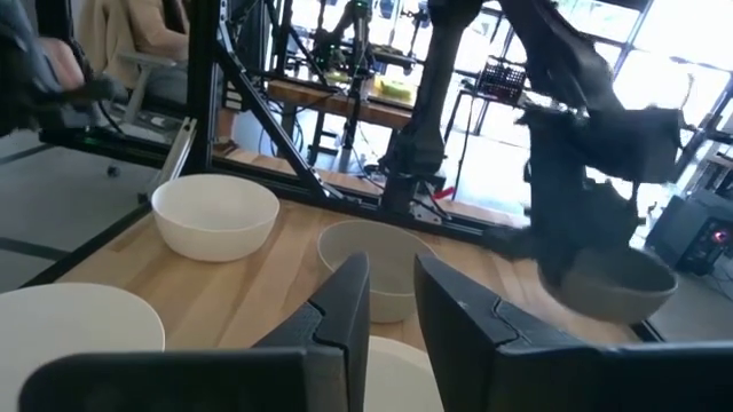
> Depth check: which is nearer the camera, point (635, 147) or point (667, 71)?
Pretty sure it's point (635, 147).
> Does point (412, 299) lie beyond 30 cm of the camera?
Yep.
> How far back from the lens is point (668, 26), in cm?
Somewhere near 384.6 cm.
